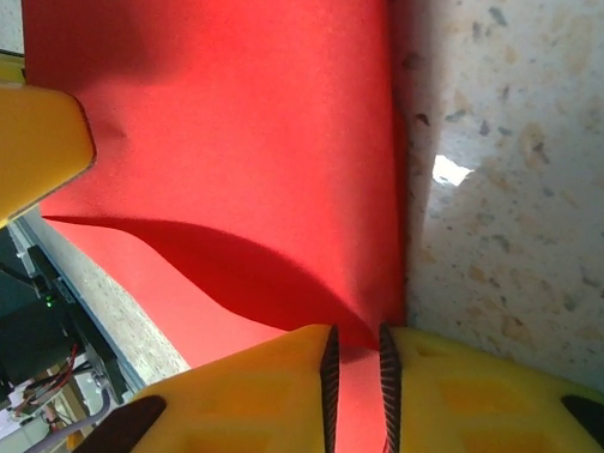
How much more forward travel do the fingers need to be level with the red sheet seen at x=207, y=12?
Approximately 17mm.
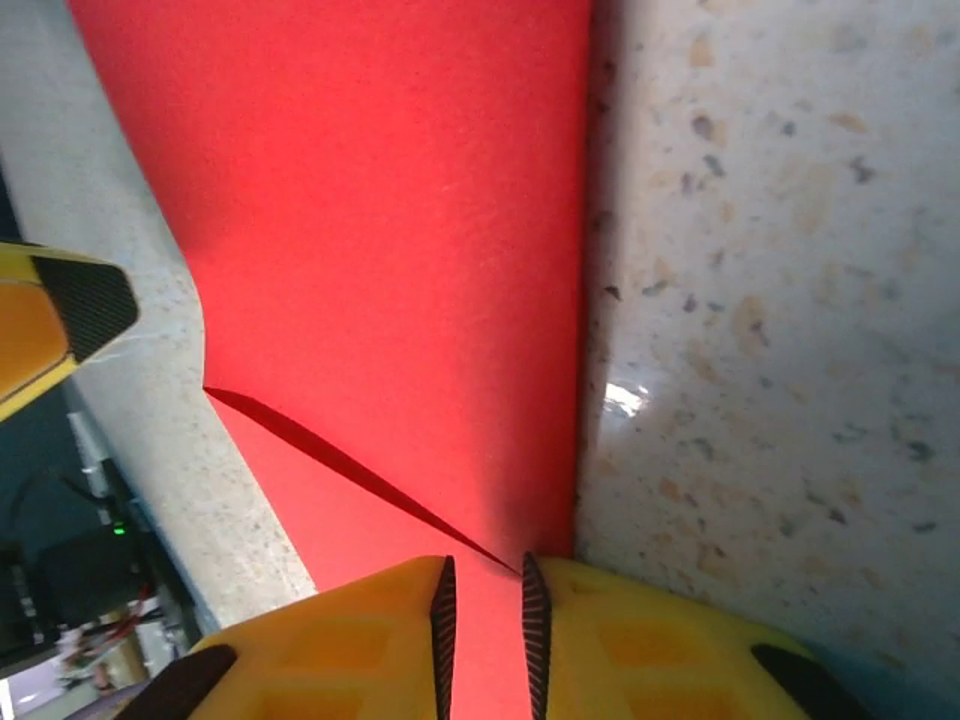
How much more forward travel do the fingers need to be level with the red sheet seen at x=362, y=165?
Approximately 27mm.
